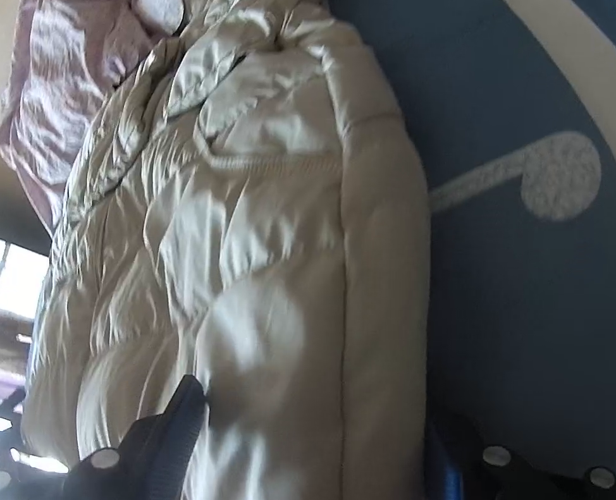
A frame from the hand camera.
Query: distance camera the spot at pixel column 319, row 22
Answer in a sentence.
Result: It's 20.0 centimetres away.
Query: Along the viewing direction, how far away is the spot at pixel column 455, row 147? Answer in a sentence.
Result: The depth is 14.4 centimetres.
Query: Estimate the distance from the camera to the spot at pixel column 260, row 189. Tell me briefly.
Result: Maybe 14.7 centimetres.
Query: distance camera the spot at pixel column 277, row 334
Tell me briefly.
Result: 10.6 centimetres.
